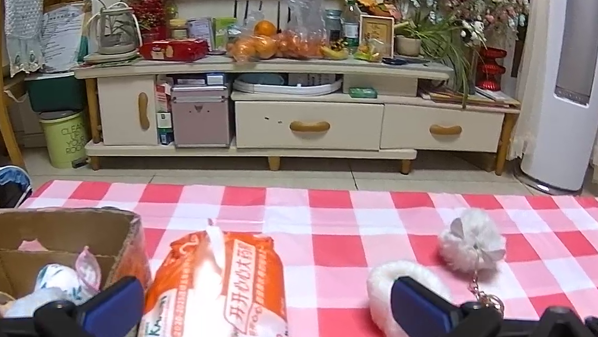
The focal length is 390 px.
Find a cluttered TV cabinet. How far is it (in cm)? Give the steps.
Position in the image: (297, 114)
Edge pixels: (295, 156), (297, 60)
Size in pixels = √((297 - 295)² + (156 - 60)²) = 96 px
Physical size ≈ 33.2 cm
Depth = focal length · physical size / size in pixels = 390 · 33.2 / 96 = 134.9 cm
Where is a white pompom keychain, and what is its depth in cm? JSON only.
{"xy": [472, 246], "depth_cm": 31.3}
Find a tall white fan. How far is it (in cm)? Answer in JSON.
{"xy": [570, 30], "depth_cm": 102.9}
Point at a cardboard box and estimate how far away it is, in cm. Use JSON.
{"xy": [24, 240], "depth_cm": 26.0}
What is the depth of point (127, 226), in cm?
25.2
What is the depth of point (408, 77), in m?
1.26
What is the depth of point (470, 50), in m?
1.28
